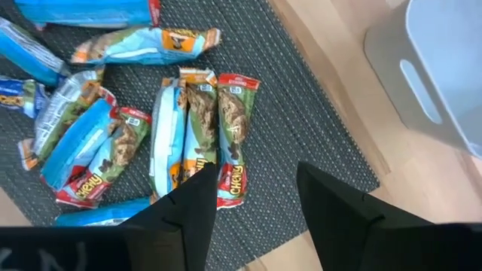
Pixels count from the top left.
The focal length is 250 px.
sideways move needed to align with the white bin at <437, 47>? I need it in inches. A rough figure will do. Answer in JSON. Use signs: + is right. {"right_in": 7}
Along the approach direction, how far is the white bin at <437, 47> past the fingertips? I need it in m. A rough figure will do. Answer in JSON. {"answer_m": 0.15}
